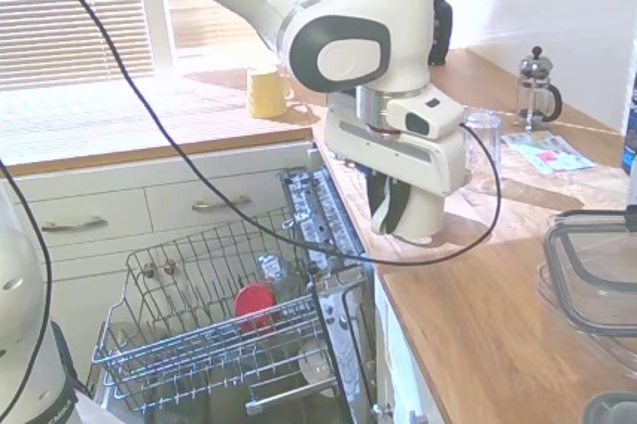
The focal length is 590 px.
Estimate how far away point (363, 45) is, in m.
0.601
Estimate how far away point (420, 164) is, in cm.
69.2
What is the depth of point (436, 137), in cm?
64.7
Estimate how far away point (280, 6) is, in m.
0.658
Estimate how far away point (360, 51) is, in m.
0.603
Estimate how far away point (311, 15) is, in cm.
59.6
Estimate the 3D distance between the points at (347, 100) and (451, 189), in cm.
17.9
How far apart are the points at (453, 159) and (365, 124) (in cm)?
12.4
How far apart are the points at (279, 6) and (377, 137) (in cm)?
19.8
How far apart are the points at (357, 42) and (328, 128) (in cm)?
20.1
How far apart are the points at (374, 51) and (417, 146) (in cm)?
13.8
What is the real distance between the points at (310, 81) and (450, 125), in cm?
16.6
